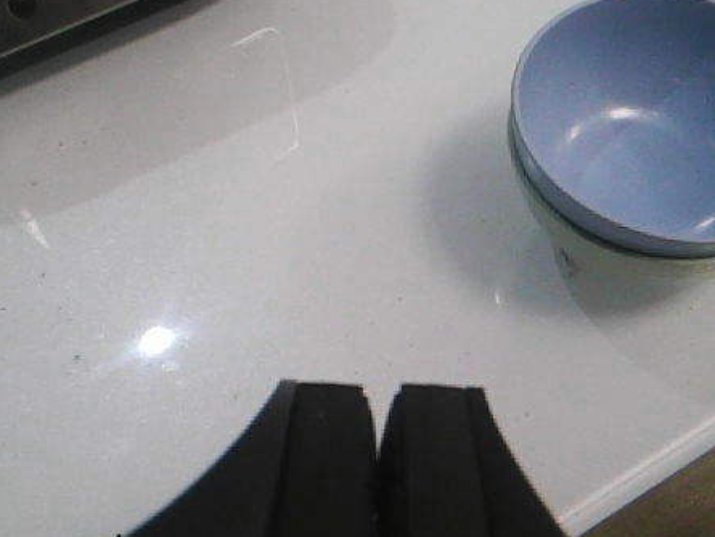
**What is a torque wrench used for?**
Tightening bolts to a set torque

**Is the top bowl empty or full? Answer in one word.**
Empty

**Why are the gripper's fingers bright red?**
They aren't red; they're black.

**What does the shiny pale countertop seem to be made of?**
Polished stone, such as quartz

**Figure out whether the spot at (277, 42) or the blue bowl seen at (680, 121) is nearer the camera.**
The blue bowl seen at (680, 121)

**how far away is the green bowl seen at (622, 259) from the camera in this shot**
0.308 m

